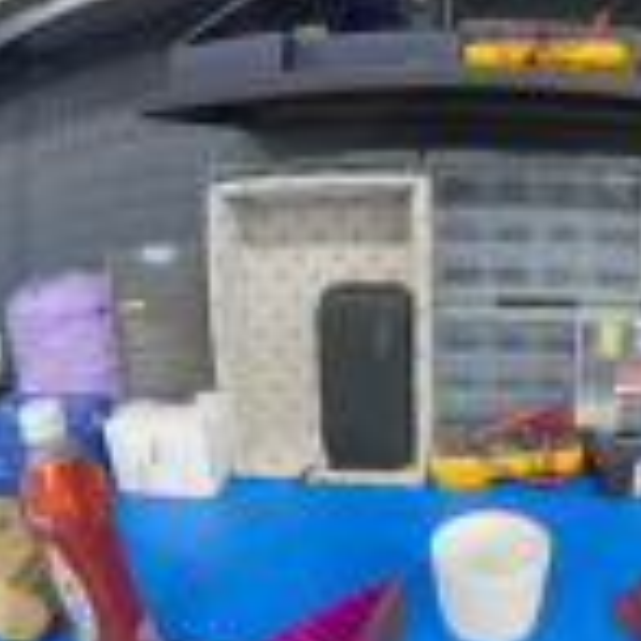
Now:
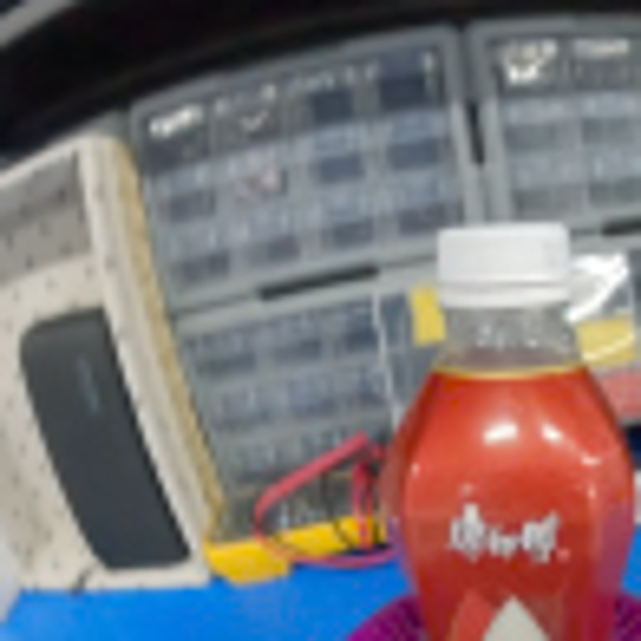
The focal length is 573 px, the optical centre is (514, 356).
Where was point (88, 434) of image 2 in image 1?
[369, 369]
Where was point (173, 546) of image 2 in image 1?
[401, 457]
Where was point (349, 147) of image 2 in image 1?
[576, 223]
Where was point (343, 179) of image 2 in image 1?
[568, 242]
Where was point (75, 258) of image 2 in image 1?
[364, 244]
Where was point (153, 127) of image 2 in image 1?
[444, 173]
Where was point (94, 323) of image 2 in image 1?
[400, 297]
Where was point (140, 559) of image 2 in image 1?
[367, 463]
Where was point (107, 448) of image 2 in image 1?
[382, 381]
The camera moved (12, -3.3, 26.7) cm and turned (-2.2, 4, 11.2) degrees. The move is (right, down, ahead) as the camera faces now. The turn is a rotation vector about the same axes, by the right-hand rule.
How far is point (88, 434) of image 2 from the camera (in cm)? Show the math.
Match in image 1: (369, 369)
Lens distortion: too large to triangulate
Estimated depth ≈ 33.4 cm
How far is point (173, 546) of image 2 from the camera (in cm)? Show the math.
Match in image 1: (401, 457)
Lens distortion: too large to triangulate
Estimated depth ≈ 37.7 cm
